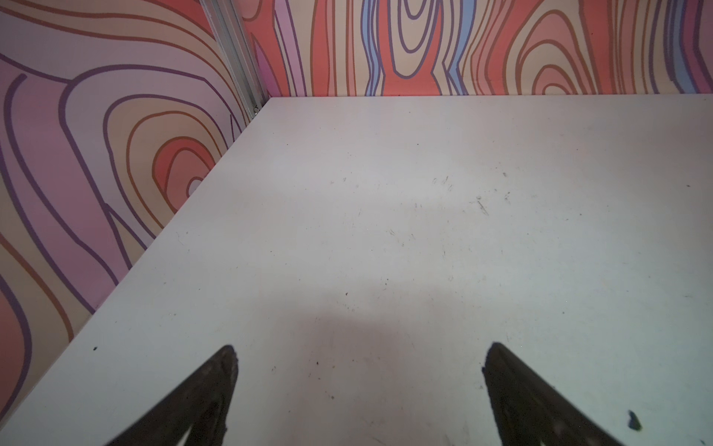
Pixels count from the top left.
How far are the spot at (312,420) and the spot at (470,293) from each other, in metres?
0.128
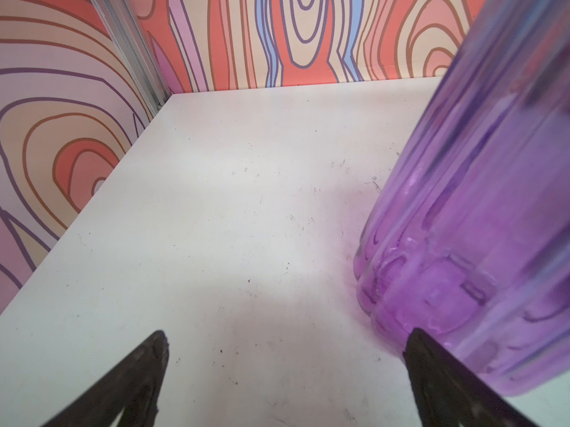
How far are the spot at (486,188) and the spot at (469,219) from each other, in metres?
0.010
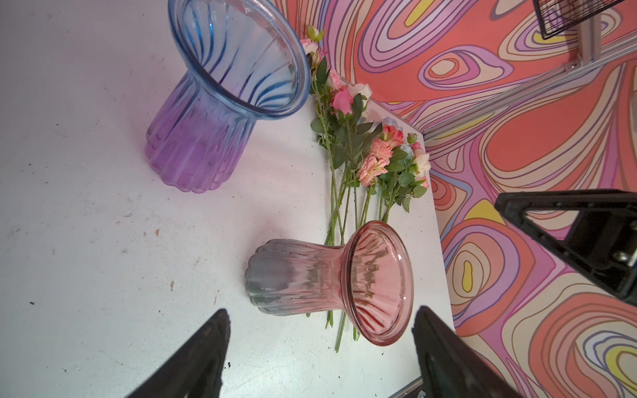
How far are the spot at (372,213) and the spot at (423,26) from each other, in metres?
0.434
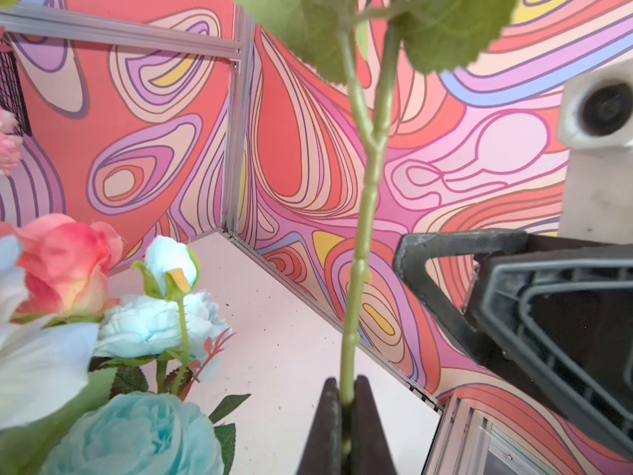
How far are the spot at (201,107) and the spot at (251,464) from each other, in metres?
0.666
